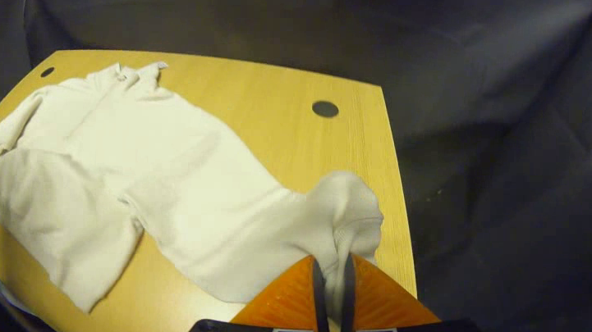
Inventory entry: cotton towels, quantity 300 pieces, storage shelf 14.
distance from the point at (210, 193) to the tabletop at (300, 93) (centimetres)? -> 30.9
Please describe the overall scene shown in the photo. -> A pale cloth item, resembling a garment, is spread across a table with a light wood finish. Orange and black gripper fingers are positioned at the bottom of the view, against part of the fabric. Dark material surrounds the table in the background.
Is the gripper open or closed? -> The gripper appears to be closed on part of the fabric.
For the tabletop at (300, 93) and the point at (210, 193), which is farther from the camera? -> tabletop at (300, 93)
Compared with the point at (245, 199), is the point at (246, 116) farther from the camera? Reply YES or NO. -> YES
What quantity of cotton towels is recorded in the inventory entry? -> 300 pieces
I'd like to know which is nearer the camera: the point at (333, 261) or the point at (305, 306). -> point at (305, 306)
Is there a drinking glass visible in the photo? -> No, there is no drinking glass visible in the photo.
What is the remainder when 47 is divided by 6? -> The remainder is 5.
